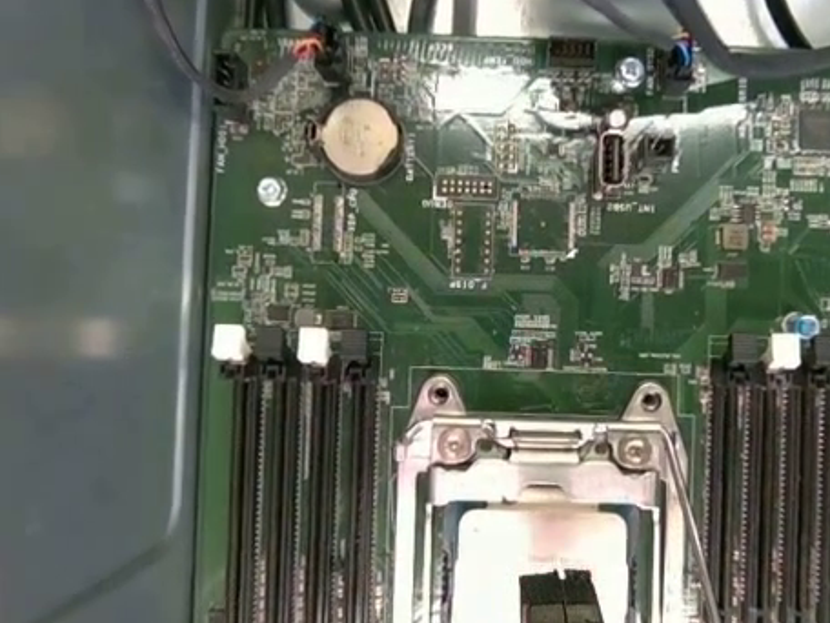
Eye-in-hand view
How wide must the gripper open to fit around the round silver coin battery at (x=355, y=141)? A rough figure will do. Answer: Approximately 2 cm
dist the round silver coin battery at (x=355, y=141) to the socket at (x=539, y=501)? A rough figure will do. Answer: Approximately 10 cm
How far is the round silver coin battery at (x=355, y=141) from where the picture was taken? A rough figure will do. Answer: Approximately 19 cm
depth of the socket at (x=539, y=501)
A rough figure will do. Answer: Approximately 18 cm
